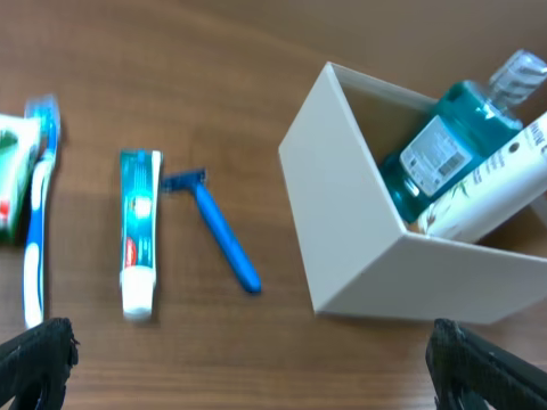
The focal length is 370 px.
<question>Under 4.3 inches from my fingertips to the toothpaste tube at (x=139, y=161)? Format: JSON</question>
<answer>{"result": false}</answer>
